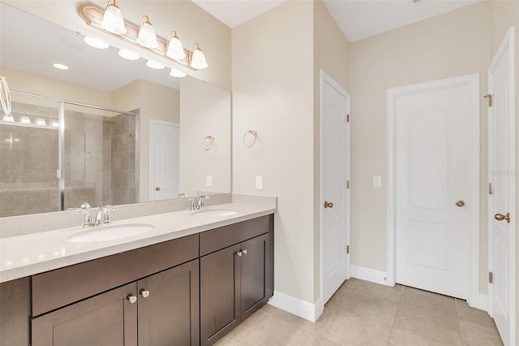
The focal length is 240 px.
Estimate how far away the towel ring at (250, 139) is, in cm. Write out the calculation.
Opposite edges: (250, 129), (250, 147)
True size ≈ 17.3 cm
Apparent size = 147 - 129 = 18 px
Distance from the camera = focal length × true size / apparent size = 240 × 17.3 / 18 = 230.7 cm
